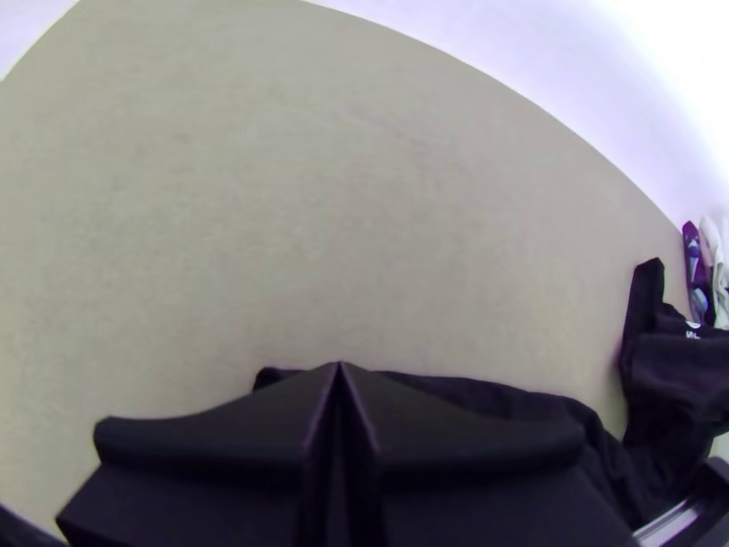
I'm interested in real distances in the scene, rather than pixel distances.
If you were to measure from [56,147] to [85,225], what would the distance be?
6.2cm

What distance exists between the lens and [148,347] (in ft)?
0.419

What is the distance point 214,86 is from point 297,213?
4.05 inches

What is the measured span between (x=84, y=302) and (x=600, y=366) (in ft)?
1.146

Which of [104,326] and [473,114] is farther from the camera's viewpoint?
[473,114]

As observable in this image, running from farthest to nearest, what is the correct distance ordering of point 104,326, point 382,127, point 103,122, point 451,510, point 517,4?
point 517,4
point 382,127
point 103,122
point 104,326
point 451,510

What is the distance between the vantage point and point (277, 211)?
0.170 metres

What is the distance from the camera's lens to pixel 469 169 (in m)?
0.234

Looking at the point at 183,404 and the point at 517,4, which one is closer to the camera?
the point at 183,404

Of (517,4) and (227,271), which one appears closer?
(227,271)

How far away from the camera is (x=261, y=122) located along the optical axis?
0.600 feet

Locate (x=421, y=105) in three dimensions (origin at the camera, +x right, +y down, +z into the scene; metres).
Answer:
(0.045, -0.125, 0.239)

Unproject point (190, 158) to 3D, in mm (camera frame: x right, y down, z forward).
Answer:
(-90, -61, 161)

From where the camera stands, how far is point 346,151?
0.648ft

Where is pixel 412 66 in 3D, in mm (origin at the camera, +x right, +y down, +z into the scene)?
(43, -173, 254)

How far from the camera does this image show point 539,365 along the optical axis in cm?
20.6

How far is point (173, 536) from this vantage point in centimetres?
2.7

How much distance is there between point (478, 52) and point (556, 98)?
0.385 feet

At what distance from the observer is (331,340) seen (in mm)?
160

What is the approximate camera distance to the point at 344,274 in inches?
6.81

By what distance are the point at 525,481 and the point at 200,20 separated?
308mm

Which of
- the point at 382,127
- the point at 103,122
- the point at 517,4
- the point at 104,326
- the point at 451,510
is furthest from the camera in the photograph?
the point at 517,4

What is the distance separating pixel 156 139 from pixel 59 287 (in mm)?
94
